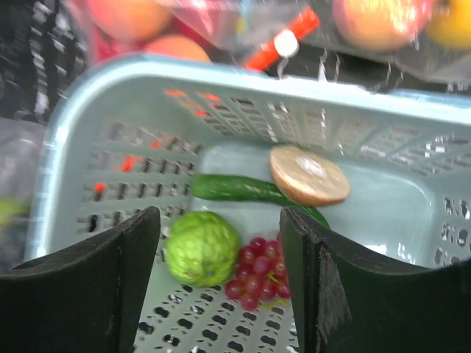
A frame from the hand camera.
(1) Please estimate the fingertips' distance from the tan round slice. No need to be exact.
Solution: approx. 115 mm
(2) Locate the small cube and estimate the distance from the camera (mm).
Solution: no small cube in view
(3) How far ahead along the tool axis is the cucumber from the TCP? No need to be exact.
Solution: approx. 92 mm
